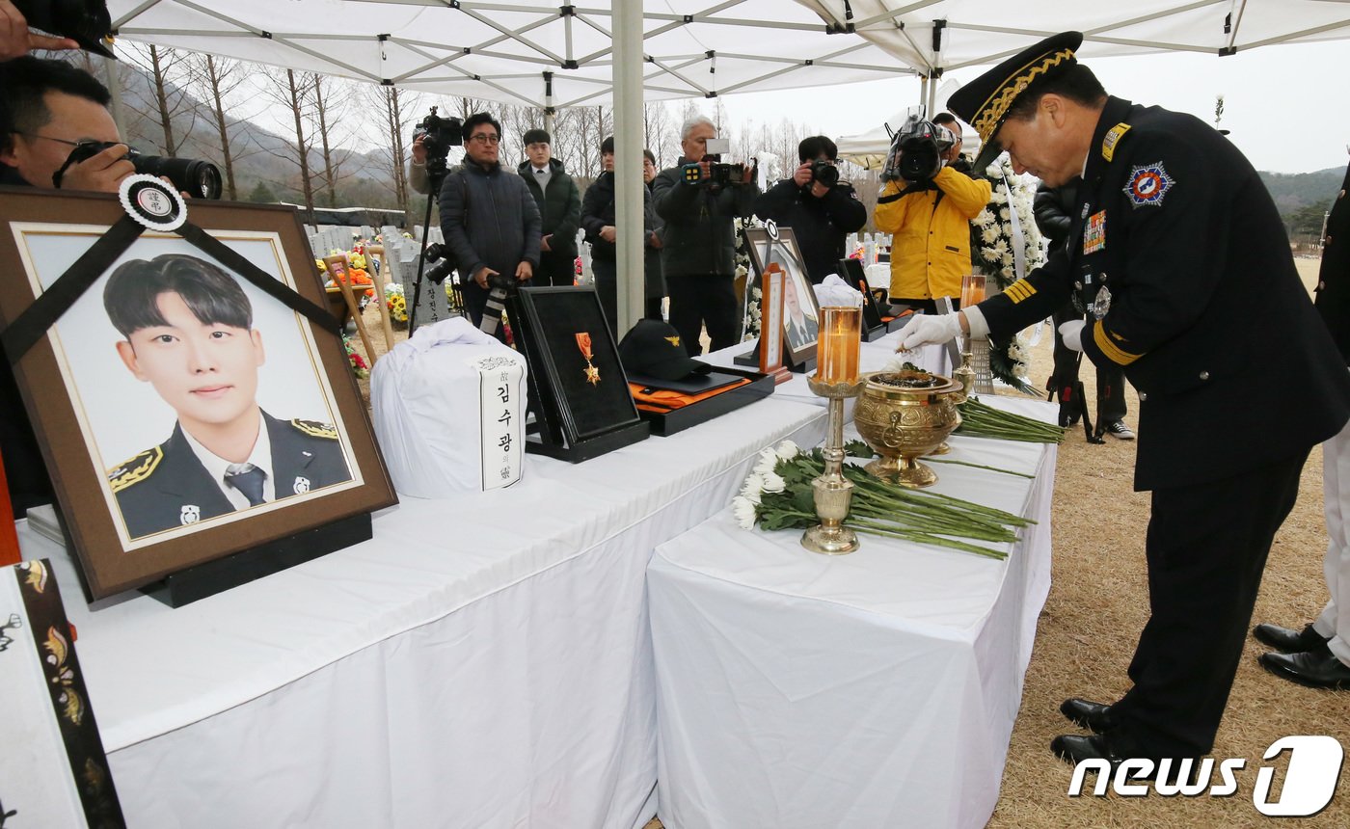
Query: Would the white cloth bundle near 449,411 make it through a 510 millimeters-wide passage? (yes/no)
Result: yes
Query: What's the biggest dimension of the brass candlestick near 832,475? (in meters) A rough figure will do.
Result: Measured end to end, the brass candlestick near 832,475 is approximately 0.27 meters.
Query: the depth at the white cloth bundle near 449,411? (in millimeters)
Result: The camera sees the white cloth bundle near 449,411 at a depth of 1201 millimeters.
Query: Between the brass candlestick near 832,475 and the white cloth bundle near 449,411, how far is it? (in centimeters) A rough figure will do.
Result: distance from the white cloth bundle near 449,411 to the brass candlestick near 832,475 is roughly 59 centimeters
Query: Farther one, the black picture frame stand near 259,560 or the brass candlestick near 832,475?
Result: Checking the black picture frame stand near 259,560 against the brass candlestick near 832,475, the farther from the camera turns out to be the brass candlestick.
